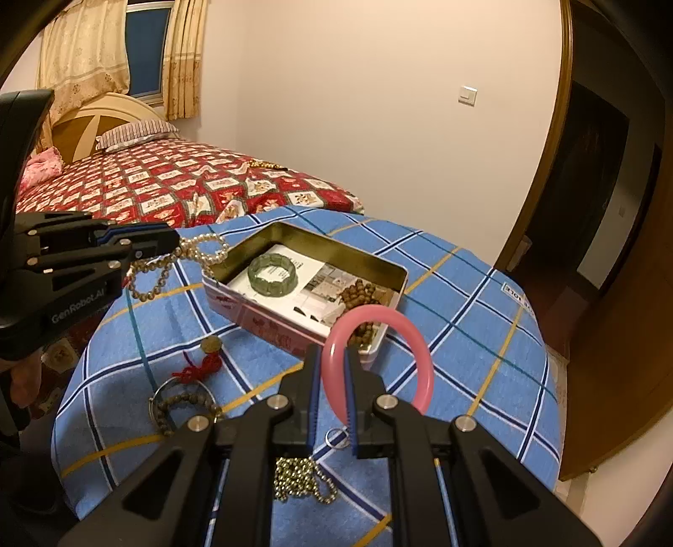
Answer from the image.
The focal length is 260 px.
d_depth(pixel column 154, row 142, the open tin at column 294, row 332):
96.7cm
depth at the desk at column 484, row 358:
26.1cm
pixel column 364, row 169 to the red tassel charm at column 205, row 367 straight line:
150.9cm
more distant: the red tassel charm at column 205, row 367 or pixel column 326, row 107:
pixel column 326, row 107
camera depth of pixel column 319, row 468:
16.3cm
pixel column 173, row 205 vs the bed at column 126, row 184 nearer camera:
pixel column 173, row 205
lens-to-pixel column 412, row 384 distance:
23.2cm
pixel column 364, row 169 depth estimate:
145.1cm
